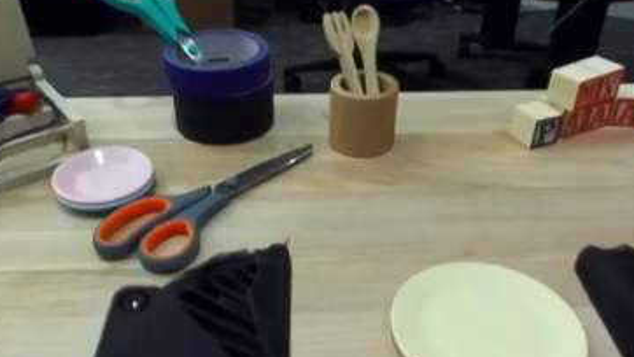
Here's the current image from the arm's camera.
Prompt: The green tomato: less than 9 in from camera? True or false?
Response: I don't see the green tomato anywhere in the frame.

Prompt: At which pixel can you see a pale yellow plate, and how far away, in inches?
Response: [489, 335], 15.2 in

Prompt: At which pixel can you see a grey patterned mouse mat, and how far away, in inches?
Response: I'd need a view that shows the grey patterned mouse mat, and this one doesn't.

